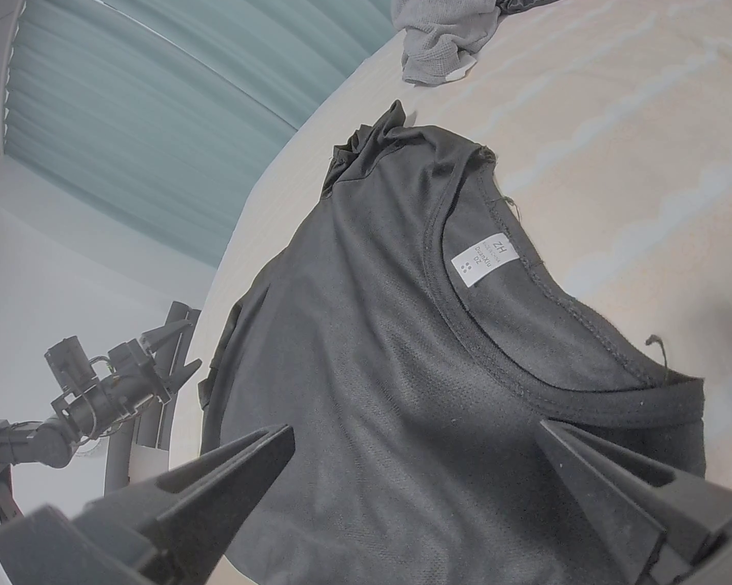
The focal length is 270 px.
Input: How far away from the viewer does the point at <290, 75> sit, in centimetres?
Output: The point at <290, 75> lies at roughly 117.0 cm from the camera.
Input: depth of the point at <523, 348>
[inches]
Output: Relative to the camera, the point at <523, 348> sits at a depth of 4.0 in.
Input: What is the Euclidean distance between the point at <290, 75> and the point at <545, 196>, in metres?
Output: The real-world distance between the point at <290, 75> and the point at <545, 196> is approximately 1.602 m.
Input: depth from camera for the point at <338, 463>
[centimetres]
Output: From the viewpoint of this photo, the point at <338, 463> is 14.4 cm away.
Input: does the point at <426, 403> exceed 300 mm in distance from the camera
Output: Nope.
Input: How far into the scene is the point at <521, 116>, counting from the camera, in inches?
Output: From the viewpoint of this photo, the point at <521, 116> is 6.0 in away.
